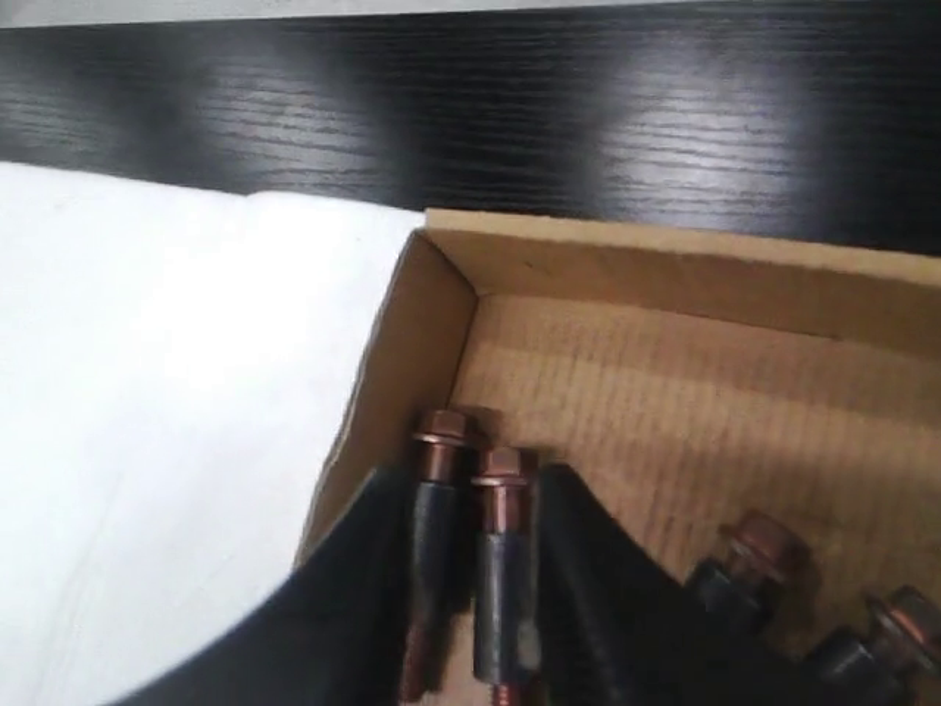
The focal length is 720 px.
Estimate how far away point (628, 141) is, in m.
0.211
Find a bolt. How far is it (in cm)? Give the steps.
Pixel: (766, 550)
Edge pixels: (741, 580), (780, 522)
Size in pixels = sqrt((780 - 741)^2 + (580 - 522)^2) = 70 px
Actual size ≈ 1.5 cm
Depth = focal length * actual size / size in pixels = 720 * 1.5 / 70 = 15.4 cm
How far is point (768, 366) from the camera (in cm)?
17.6
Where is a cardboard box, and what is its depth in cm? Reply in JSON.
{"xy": [713, 374], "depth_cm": 18.1}
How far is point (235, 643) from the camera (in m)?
0.069
